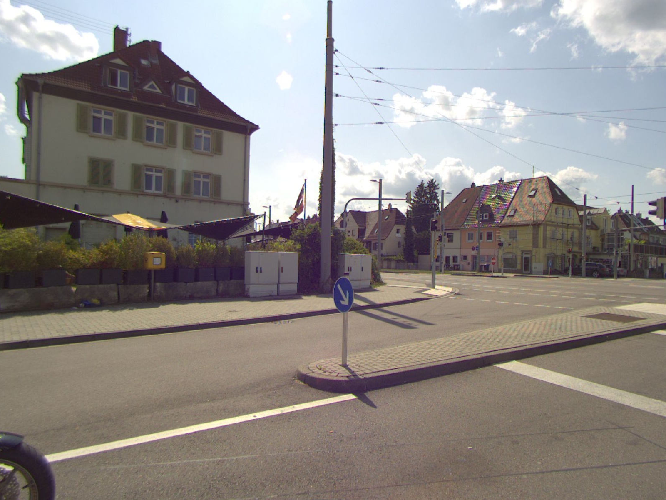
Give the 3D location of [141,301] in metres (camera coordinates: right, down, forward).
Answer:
(-5.41, 1.38, 11.44)

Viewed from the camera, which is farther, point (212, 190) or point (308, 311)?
point (212, 190)

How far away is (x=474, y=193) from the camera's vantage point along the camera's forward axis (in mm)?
64208

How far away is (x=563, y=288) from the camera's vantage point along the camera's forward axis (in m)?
17.8

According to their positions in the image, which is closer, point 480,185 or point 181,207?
point 181,207

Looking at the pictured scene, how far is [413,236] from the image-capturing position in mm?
74873

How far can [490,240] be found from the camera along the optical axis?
2268 inches

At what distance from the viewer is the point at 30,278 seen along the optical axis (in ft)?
33.0

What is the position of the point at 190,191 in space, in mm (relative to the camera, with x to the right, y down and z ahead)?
(-9720, -3834, 27599)

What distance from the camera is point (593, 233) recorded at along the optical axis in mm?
59709

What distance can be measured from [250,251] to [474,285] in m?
11.5

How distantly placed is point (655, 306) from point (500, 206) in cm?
4969

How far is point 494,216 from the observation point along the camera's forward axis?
57.8 meters

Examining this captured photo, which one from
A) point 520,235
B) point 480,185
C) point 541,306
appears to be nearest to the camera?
point 541,306

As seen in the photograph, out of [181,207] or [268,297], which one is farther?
[181,207]

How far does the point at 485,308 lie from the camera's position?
11176 millimetres

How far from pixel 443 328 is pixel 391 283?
1135 cm

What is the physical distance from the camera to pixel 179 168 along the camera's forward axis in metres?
27.2

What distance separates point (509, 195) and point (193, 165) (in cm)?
4612

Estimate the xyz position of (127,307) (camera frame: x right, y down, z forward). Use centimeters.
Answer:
(-520, 140, 1024)

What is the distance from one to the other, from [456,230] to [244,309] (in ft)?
184

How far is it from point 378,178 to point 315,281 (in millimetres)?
26052

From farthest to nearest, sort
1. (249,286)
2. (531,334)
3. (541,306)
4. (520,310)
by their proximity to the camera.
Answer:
(249,286)
(541,306)
(520,310)
(531,334)
